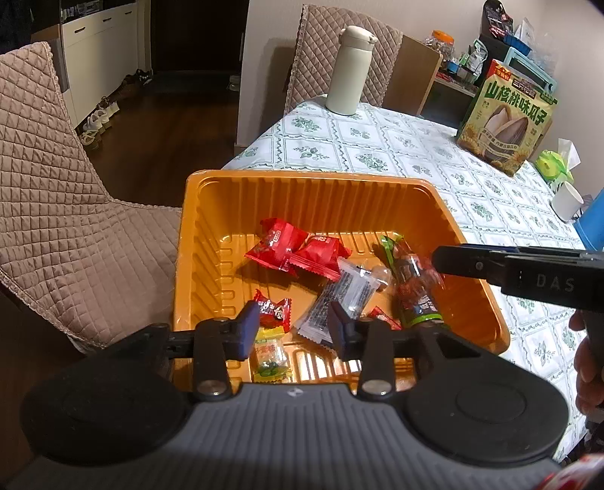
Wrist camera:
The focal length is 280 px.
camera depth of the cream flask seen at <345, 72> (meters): 0.465
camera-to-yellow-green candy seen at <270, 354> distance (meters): 0.207
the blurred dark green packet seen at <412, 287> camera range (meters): 0.262
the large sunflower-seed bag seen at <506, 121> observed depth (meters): 0.458
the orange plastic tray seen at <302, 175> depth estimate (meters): 0.270
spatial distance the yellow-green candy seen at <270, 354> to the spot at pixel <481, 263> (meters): 0.165
